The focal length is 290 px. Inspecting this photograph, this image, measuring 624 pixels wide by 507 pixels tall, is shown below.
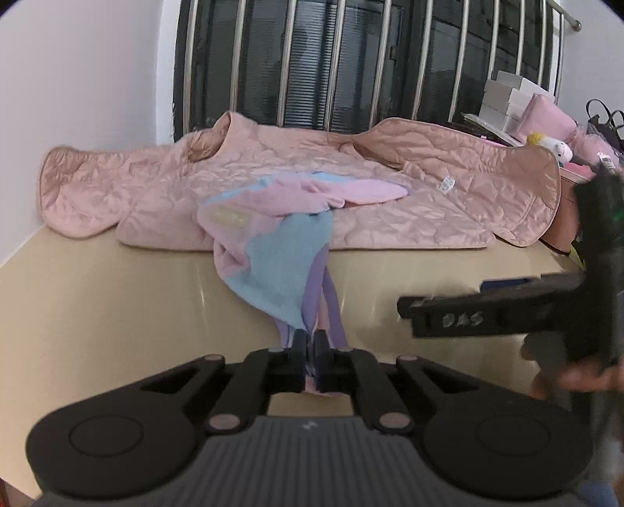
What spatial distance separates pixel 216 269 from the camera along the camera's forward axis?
0.816ft

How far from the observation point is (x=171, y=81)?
0.688 meters

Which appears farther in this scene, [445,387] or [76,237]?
[76,237]

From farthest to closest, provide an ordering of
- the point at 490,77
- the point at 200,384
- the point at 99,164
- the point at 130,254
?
the point at 490,77 > the point at 99,164 > the point at 130,254 > the point at 200,384

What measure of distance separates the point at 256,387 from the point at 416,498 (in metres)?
0.050

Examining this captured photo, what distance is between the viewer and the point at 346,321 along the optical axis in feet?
0.743

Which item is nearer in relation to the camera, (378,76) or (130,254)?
(130,254)

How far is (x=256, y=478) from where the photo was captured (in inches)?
1.63

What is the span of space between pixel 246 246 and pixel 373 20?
886 mm

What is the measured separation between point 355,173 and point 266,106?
415 mm

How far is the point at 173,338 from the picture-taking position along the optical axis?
0.629 feet

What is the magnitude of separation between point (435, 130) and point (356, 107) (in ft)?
1.112

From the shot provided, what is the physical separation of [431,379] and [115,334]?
8.48 inches

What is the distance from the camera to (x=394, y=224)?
1.214 feet

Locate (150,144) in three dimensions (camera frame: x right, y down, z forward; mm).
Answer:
(-490, -370, 742)

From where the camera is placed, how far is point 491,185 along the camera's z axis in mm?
521

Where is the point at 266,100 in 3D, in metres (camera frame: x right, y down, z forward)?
(-0.134, -0.492, 0.765)

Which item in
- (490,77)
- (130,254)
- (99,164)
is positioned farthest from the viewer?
(490,77)

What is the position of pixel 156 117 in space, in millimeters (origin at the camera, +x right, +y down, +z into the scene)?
(-485, -467, 739)

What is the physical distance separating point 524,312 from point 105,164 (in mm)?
662

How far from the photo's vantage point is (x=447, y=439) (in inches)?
1.92

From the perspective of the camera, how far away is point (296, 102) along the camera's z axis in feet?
2.586

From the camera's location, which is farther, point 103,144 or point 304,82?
point 304,82
